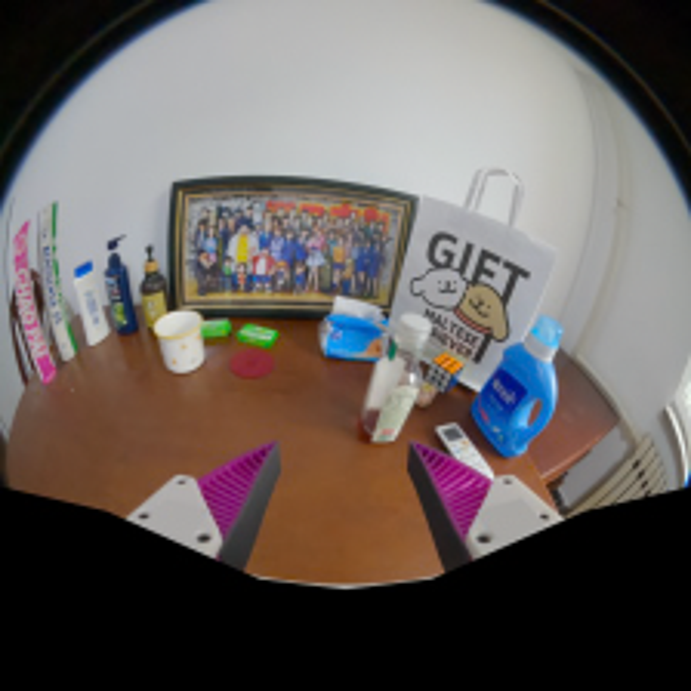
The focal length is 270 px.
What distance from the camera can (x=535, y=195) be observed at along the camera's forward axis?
26.79 inches

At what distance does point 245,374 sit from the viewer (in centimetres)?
47.1

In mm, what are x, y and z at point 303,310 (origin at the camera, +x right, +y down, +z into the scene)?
(-106, -83, 652)

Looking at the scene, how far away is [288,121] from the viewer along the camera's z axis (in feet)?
1.509

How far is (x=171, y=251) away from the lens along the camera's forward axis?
500mm

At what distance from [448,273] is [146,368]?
633 mm

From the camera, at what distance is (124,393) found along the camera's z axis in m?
0.358

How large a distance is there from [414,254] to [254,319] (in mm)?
404

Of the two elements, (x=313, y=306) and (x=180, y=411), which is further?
(x=313, y=306)

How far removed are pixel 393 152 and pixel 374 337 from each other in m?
0.485

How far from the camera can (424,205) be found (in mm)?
479

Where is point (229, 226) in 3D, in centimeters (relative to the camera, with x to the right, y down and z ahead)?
(-27.0, -26.9, 53.6)

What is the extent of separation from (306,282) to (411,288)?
250 mm

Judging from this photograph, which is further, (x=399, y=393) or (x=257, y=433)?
(x=257, y=433)

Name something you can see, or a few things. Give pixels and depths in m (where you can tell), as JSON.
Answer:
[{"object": "blue detergent jug", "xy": [522, 396], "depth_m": 0.357}, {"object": "table", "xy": [294, 433], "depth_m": 0.390}, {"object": "clear plastic bottle", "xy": [393, 384]}, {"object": "framed group photograph", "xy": [294, 239], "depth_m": 0.585}, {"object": "blue container", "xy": [356, 325], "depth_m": 0.537}, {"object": "white cup", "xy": [180, 340], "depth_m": 0.397}]

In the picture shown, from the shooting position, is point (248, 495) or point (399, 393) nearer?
point (248, 495)

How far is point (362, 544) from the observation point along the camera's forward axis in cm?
25.9

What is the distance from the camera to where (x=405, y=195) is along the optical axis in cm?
57.1
